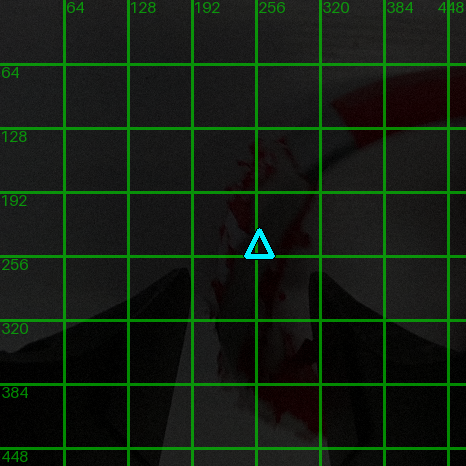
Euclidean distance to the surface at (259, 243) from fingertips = 4.4 centimetres
